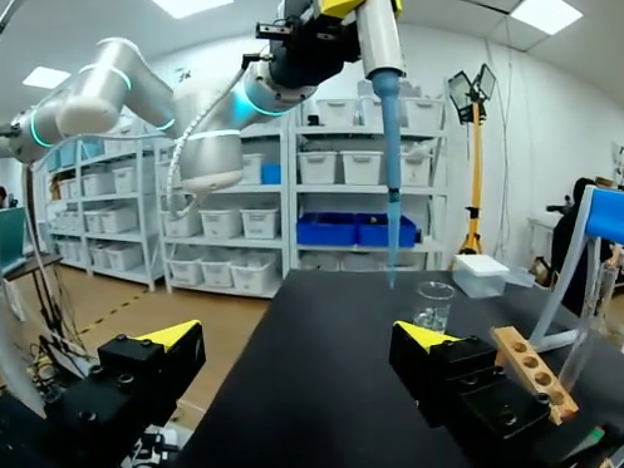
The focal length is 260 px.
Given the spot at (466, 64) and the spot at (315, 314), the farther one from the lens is the spot at (466, 64).
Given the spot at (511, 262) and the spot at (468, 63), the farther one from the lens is the spot at (511, 262).
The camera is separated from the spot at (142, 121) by 1.87 m.
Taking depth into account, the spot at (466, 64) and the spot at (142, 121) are 3.14 m apart.
